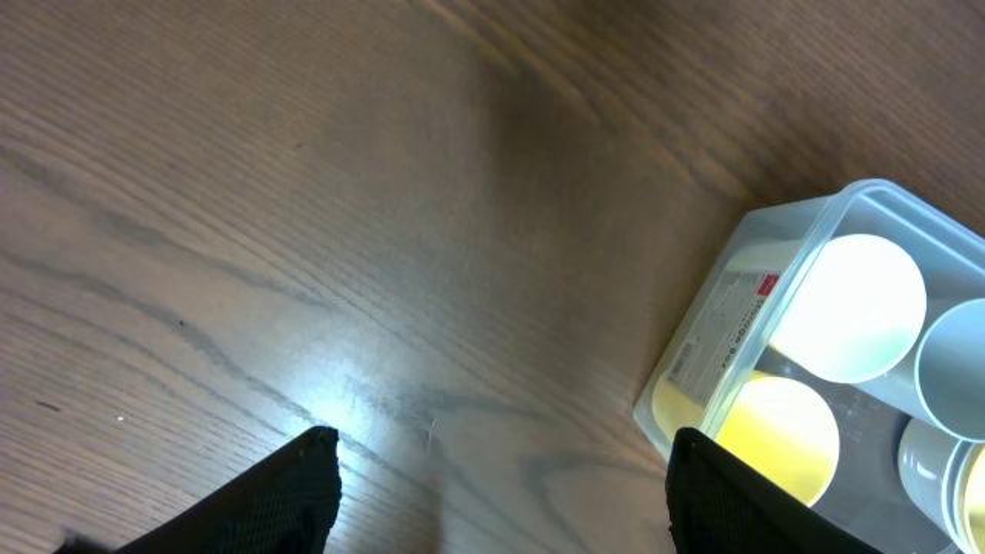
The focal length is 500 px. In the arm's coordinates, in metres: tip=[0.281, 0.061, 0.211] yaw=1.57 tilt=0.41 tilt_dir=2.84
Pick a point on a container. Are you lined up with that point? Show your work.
Container: at (716, 347)
Where the gripper would land: (450, 307)
Gap right in the image ≈ 0.141 m
Gap up in the image ≈ -0.015 m
Image right, in the arm's axes = (cos(yaw), sin(yaw)) = (cos(1.57), sin(1.57)) = (0.001, 1.000)
Image up, in the arm's axes = (-sin(yaw), cos(yaw)) = (-1.000, 0.001)
Move = gap right × image right + gap up × image up = 0.141 × (0.001, 1.000) + (-0.015) × (-1.000, 0.001) = (0.015, 0.141) m
Goal = tip + move = (0.281, 0.061) + (0.015, 0.141) = (0.296, 0.202) m
Distance to move = √(0.015² + 0.141²) = 0.142 m
Lined up (within 0.02 m)? 0.142 ≥ 0.02, so no
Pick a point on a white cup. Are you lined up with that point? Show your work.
White cup: at (931, 387)
Where the gripper would land: (450, 307)
Gap right in the image ≈ 0.251 m
Gap up in the image ≈ -0.034 m
Image right, in the arm's axes = (cos(yaw), sin(yaw)) = (cos(1.57), sin(1.57)) = (0.001, 1.000)
Image up, in the arm's axes = (-sin(yaw), cos(yaw)) = (-1.000, 0.001)
Move = gap right × image right + gap up × image up = 0.251 × (0.001, 1.000) + (-0.034) × (-1.000, 0.001) = (0.034, 0.251) m
Goal = tip + move = (0.281, 0.061) + (0.034, 0.251) = (0.315, 0.312) m
Distance to move = √(0.034² + 0.251²) = 0.253 m
Lined up (within 0.02 m)? 0.253 ≥ 0.02, so no
